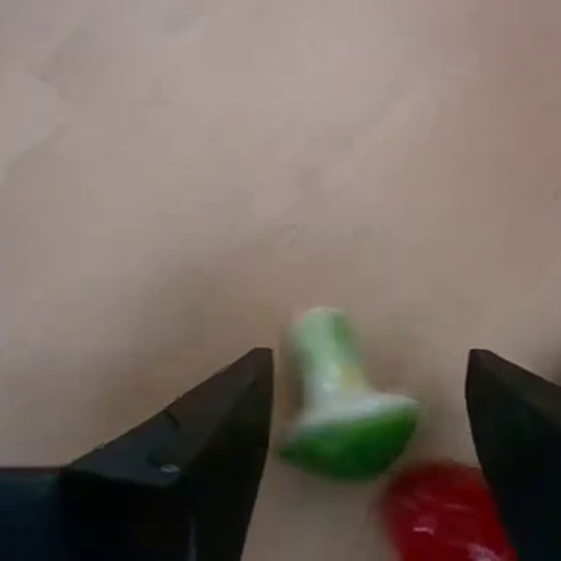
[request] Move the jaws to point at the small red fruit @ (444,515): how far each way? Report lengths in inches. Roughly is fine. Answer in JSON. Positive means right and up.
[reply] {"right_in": 1, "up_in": -1}
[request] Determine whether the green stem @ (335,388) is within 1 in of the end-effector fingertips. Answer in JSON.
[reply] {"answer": true}
